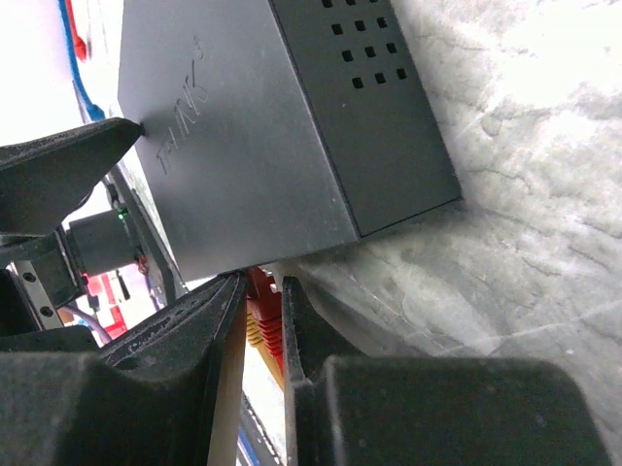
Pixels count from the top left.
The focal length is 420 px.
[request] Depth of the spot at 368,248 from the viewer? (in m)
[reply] 0.110 m.
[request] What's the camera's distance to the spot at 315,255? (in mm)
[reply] 135 mm.
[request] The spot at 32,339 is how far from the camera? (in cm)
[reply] 16.3 cm.
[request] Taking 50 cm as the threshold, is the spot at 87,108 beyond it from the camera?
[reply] No.
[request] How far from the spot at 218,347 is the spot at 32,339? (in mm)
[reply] 127 mm.
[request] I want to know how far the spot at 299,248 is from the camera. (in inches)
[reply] 3.4 in.
